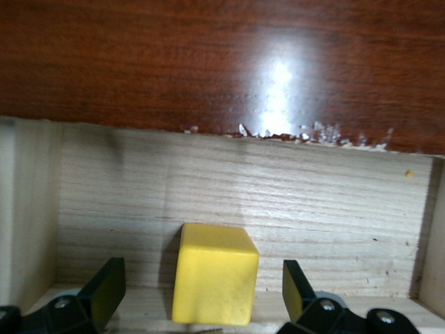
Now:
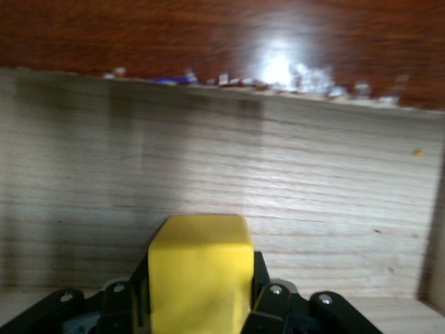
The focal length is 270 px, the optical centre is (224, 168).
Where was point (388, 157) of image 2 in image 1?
[383, 177]
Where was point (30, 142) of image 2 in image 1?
[90, 164]
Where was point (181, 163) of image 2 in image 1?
[213, 182]
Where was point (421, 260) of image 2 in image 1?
[412, 264]
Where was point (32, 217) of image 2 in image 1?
[89, 226]
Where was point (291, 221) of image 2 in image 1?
[303, 231]
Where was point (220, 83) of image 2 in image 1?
[262, 136]
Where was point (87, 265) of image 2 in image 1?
[133, 266]
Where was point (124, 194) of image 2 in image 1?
[165, 207]
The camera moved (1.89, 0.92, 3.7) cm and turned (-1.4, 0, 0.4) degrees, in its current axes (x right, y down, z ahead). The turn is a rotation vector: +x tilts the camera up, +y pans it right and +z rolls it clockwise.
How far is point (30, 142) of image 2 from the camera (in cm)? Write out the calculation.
Same point in image 1: (90, 164)
Lens distortion: small
Corrected for the turn = (90, 164) rotated by (1.4, 0, -0.4) degrees = (90, 158)
Parallax in x = 90 - 30 = 60 px
Pixels from centre = 90 - 224 = -134 px
Depth = (focal length × move right - pixels from centre × move ahead) / parallax = (270 × 1.89 - (-134) × 3.7) / 60 = (510.3 - (-495.8)) / 60 = 1006.1 / 60 = 16.8 cm
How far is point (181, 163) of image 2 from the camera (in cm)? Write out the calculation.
Same point in image 1: (213, 182)
Lens distortion: small
Corrected for the turn = (213, 182) rotated by (1.4, 0, -0.4) degrees = (213, 175)
Parallax in x = 213 - 181 = 32 px
Pixels from centre = 213 - 224 = -11 px
Depth = (focal length × move right - pixels from centre × move ahead) / parallax = (270 × 1.89 - (-11) × 3.7) / 32 = (510.3 - (-40.7)) / 32 = 551 / 32 = 17.2 cm
